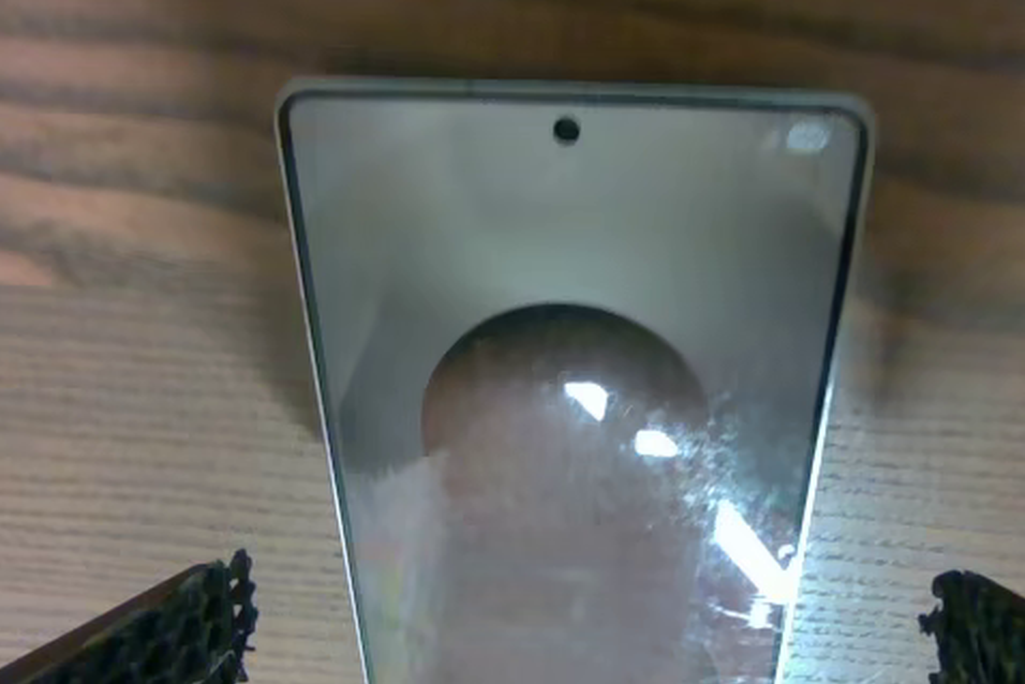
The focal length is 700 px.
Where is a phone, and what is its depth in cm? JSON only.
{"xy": [580, 241], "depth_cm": 9.7}
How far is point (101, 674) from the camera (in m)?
0.069
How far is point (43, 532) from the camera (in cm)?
13.0
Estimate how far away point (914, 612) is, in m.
0.131
